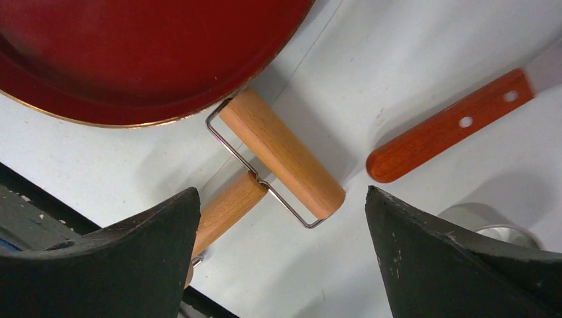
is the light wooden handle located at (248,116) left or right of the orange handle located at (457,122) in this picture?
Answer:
left
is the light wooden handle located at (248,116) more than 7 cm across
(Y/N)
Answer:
N
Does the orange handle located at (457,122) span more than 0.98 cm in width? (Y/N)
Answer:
Y
